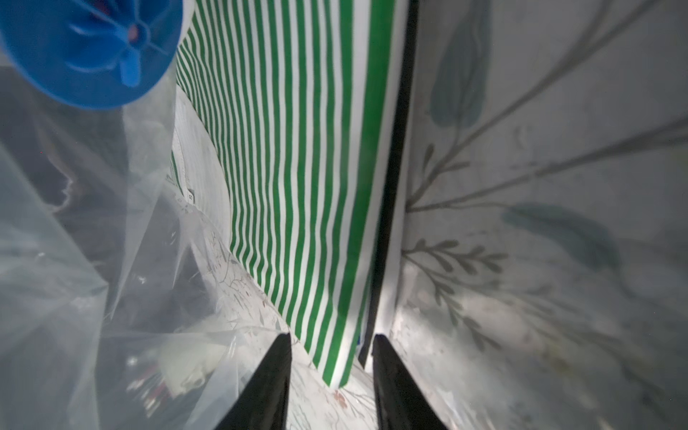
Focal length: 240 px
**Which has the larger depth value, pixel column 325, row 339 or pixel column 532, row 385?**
Pixel column 325, row 339.

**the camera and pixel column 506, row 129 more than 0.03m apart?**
Yes.

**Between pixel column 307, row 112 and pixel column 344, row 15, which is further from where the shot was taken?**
Pixel column 307, row 112.

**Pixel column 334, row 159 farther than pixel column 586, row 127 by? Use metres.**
0.040m.

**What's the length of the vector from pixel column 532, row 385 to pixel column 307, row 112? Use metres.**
0.111m.

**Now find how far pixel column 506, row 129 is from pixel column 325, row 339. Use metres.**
0.107m.

